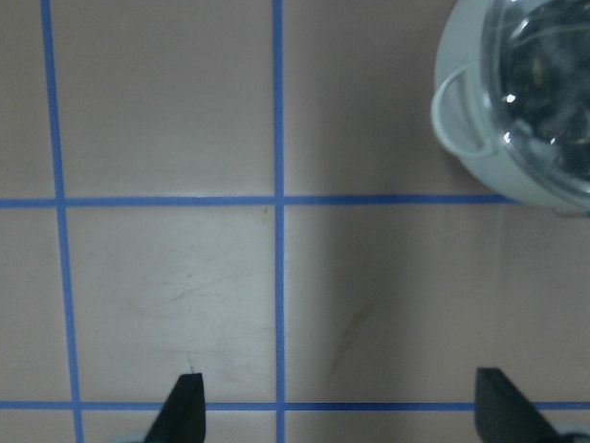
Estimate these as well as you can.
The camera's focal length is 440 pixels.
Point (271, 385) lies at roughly 51 cm from the camera.
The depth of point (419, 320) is 49 cm.
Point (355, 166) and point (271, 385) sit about 27 cm from each other.
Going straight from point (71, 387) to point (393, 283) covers 39 cm.
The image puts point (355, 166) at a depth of 47 cm.
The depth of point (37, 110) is 47 cm.
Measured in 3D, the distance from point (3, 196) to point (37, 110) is 10 cm.
